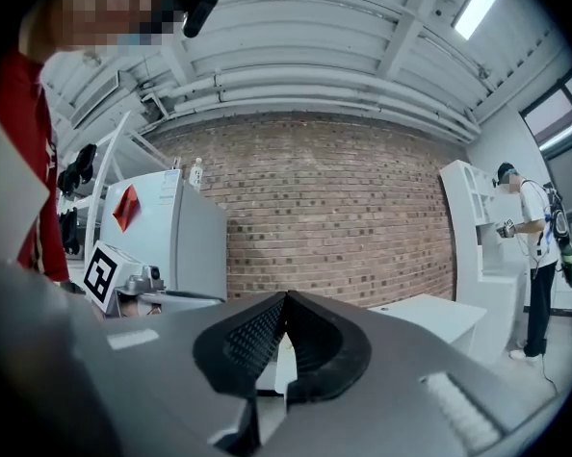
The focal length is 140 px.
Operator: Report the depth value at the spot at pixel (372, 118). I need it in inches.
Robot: 46.6 inches
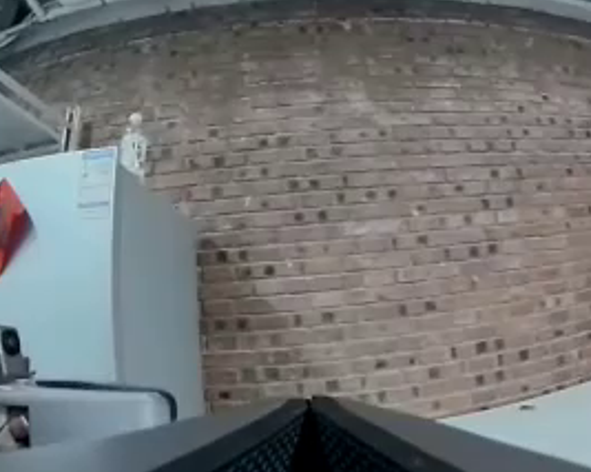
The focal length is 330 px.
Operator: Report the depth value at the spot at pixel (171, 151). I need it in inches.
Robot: 47.7 inches
